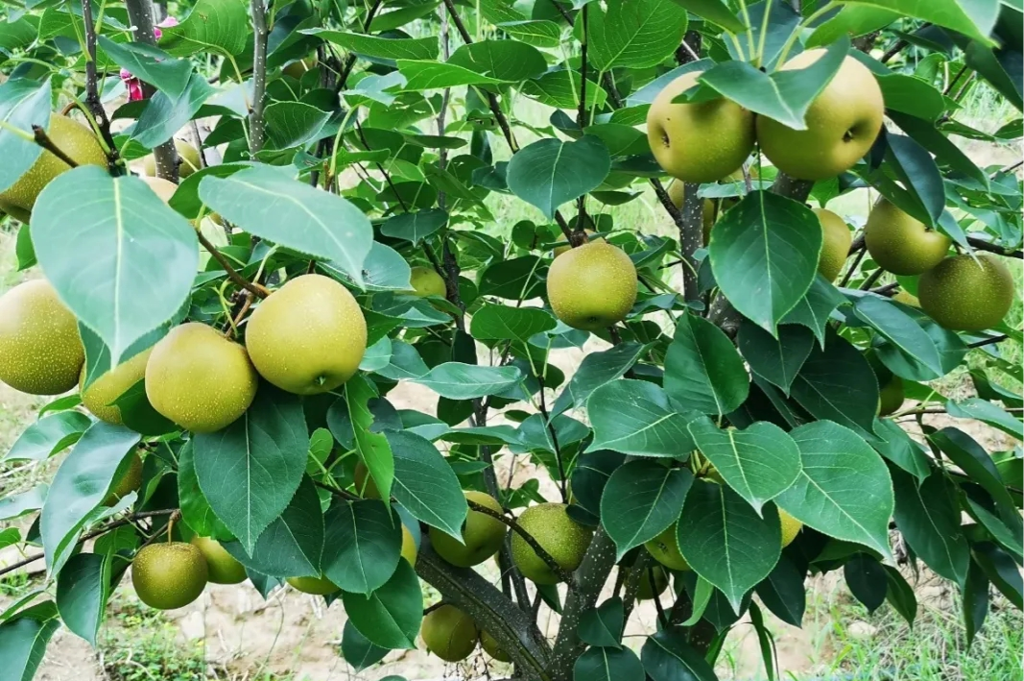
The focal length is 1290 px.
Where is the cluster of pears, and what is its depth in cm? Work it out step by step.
Location: (939, 271)
Opposite edges: (868, 217), (1004, 316)
Size in pixels = √((1004 - 868)² + (316 - 217)²) = 168 px
True size ≈ 15.4 cm
Distance from the camera = focal length · true size / size in pixels = 1290 · 15.4 / 168 = 118.2 cm
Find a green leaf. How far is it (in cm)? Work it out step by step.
Location: (113, 254)
Opposite edges: (60, 176), (161, 323)
Size in pixels = √((161 - 60)² + (323 - 176)²) = 178 px
True size ≈ 9.5 cm
Distance from the camera = focal length · true size / size in pixels = 1290 · 9.5 / 178 = 68.8 cm
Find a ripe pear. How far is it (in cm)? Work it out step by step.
Location: (827, 123)
Opposite edges: (782, 171), (872, 74)
Size in pixels = √((872 - 782)² + (171 - 74)²) = 132 px
True size ≈ 8.7 cm
Distance from the camera = focal length · true size / size in pixels = 1290 · 8.7 / 132 = 85.0 cm
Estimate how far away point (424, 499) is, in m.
1.059
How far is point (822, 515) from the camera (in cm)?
90.9
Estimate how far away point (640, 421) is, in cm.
99.7
